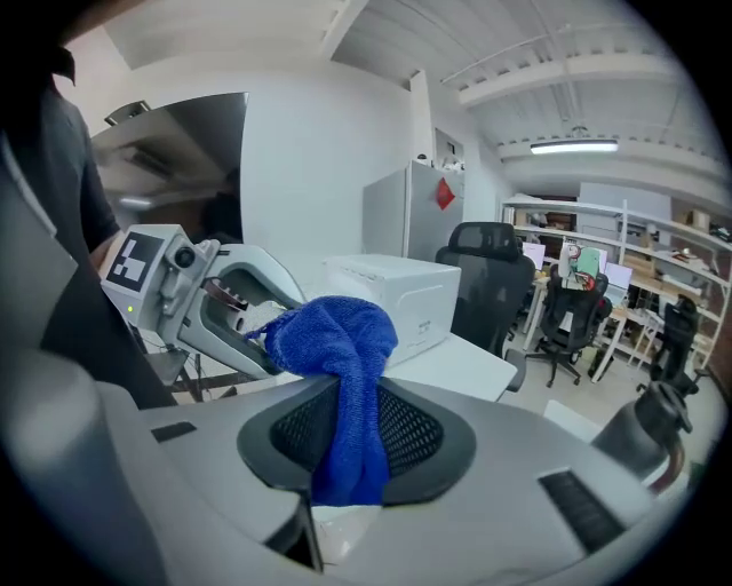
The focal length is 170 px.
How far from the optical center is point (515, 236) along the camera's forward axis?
611 mm

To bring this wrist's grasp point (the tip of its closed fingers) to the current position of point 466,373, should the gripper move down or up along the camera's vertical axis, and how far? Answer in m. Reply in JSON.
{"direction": "down", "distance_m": 0.177}

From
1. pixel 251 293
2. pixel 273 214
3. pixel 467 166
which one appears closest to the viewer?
pixel 251 293

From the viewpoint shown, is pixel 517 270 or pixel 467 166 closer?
pixel 517 270

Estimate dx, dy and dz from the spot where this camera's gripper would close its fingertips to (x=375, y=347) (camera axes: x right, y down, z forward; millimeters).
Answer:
(15, -15, 5)

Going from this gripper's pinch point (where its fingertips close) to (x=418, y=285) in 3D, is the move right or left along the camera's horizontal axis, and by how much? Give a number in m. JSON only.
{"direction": "right", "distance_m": 0.135}

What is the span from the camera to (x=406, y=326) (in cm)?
41.9

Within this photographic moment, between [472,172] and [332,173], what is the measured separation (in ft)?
5.101

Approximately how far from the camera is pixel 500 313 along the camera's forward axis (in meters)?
0.688

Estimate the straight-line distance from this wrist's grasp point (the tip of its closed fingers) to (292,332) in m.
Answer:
0.048

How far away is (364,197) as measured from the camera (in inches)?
49.64

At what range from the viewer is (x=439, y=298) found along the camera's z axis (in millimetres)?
461

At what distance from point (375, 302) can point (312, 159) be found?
4.066ft

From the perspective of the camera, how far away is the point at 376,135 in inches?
46.71

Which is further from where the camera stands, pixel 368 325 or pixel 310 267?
pixel 310 267

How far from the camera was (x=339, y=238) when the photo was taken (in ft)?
4.263

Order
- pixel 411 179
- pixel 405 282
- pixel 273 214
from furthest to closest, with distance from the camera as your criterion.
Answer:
pixel 273 214, pixel 411 179, pixel 405 282

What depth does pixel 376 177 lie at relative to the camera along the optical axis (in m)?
1.301

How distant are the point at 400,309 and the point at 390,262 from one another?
0.191m

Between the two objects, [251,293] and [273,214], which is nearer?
[251,293]

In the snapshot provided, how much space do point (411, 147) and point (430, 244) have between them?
118.0 cm

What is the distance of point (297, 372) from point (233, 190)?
681 millimetres

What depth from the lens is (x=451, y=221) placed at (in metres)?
1.003

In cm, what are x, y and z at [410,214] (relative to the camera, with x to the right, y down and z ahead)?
(24.3, -40.4, 85.6)

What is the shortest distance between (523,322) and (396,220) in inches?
103.66

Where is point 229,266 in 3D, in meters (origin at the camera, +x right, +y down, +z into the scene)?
(-0.119, -0.022, 0.129)

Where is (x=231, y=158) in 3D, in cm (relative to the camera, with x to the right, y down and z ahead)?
(-46.8, -46.7, 42.7)
